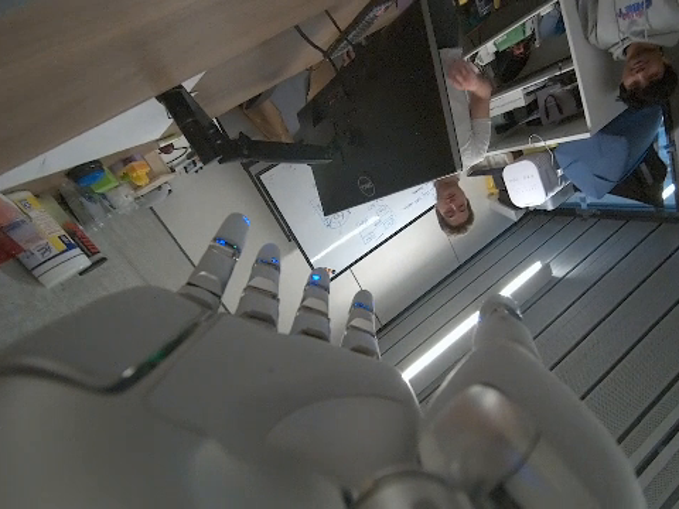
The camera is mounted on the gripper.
**How far does the camera sit from the spot at pixel (12, 239)?
[A] 1.33 meters [B] 0.82 meters**
[B]

**Estimate how far the spot at pixel (176, 273) lies from the spot at pixel (12, 239) in the physical scene.
[A] 0.59 meters [B] 0.38 meters [C] 0.93 meters [D] 1.46 meters**
[C]

**Looking at this photo, is the spot at pixel (193, 137) or the spot at pixel (538, 98) farther from where the picture was taken?
[A] the spot at pixel (193, 137) [B] the spot at pixel (538, 98)**
[B]

**Of the two, the spot at pixel (369, 54) and the spot at pixel (442, 365), which is closest to the camera?
[A] the spot at pixel (442, 365) [B] the spot at pixel (369, 54)**
[B]

**If you measured straight from the spot at pixel (538, 98) to the spot at pixel (442, 365) with a ruler, what would you get?
[A] 1.72 meters [B] 3.52 meters**
[A]

**Depth of the spot at pixel (176, 273) from the viewer?
[A] 3.68 meters [B] 16.40 meters [C] 1.74 meters [D] 7.77 meters**
[C]

